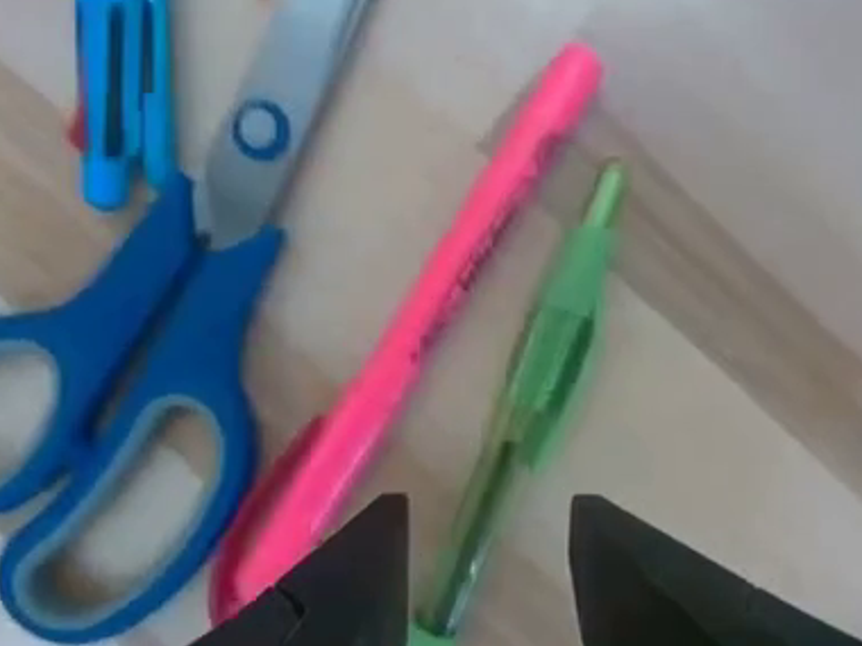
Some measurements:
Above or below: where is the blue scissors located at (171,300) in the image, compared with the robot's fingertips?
In the image, the blue scissors located at (171,300) is above the robot's fingertips.
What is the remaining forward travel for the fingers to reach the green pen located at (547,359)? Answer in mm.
41 millimetres more.
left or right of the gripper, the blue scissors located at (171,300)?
From what I can see, left.
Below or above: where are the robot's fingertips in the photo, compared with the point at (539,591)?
In the photo, the robot's fingertips are above the point at (539,591).
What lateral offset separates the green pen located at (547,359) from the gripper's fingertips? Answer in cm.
About 1.4 centimetres right.
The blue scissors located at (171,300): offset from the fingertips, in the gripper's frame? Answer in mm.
Move the gripper 61 millimetres left, 22 millimetres up and 50 millimetres forward.
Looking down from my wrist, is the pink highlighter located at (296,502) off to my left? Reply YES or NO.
YES
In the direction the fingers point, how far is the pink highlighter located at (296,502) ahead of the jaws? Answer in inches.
Approximately 1.4 inches.
